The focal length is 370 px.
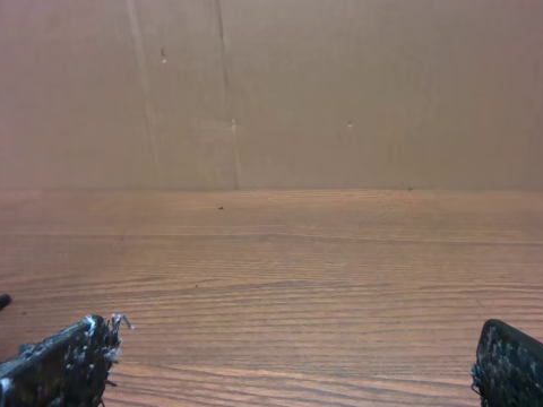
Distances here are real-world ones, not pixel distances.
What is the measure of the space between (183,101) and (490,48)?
1.554ft

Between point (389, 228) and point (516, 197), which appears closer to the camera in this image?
point (389, 228)

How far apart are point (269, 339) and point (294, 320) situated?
0.033m

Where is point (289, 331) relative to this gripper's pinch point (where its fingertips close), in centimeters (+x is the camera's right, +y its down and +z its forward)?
(0.9, 8.5, 24.8)

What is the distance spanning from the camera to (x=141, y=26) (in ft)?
1.882

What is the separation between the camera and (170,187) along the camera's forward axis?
2.243 ft

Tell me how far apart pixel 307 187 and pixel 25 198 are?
0.514m

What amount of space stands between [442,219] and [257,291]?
28.8cm

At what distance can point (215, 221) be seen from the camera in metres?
0.559

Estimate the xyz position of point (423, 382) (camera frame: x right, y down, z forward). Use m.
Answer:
(0.120, 0.141, 0.279)

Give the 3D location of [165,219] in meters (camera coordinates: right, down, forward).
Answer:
(-0.160, 0.025, 0.577)

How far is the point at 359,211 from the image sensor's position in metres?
0.547

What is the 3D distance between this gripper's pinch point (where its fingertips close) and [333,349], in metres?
0.246

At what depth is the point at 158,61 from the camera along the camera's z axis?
59.2 centimetres

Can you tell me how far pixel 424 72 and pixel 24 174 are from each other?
734 mm

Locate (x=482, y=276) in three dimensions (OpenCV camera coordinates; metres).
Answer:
(0.232, 0.080, 0.385)

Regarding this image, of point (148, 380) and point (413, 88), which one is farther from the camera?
point (413, 88)

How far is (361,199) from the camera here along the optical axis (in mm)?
584

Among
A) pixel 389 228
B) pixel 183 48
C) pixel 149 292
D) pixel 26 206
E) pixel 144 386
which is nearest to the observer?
pixel 144 386

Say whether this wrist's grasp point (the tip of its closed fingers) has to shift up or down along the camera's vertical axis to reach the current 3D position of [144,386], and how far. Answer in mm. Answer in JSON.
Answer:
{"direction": "down", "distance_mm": 114}

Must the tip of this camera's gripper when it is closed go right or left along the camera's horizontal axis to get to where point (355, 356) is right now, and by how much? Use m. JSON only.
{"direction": "right", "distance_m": 0.065}

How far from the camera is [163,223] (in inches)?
22.28

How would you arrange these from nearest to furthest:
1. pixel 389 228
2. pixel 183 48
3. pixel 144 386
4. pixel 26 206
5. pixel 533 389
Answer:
pixel 533 389 < pixel 144 386 < pixel 389 228 < pixel 183 48 < pixel 26 206

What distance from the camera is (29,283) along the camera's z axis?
45.5 centimetres

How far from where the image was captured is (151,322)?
1.224 feet

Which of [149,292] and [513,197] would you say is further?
[513,197]

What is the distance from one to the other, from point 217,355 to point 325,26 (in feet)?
1.502
